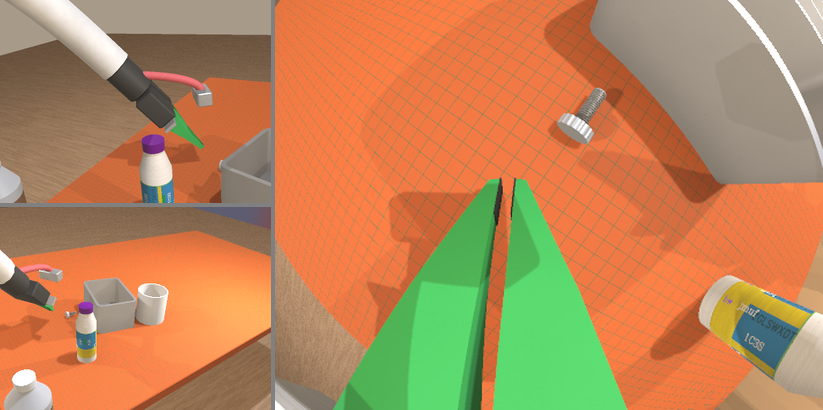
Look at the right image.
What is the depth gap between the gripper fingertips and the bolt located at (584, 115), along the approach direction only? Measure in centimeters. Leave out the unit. 3.9
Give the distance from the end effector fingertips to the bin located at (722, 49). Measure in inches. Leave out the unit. 4.1
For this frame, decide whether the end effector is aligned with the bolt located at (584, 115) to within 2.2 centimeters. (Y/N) N
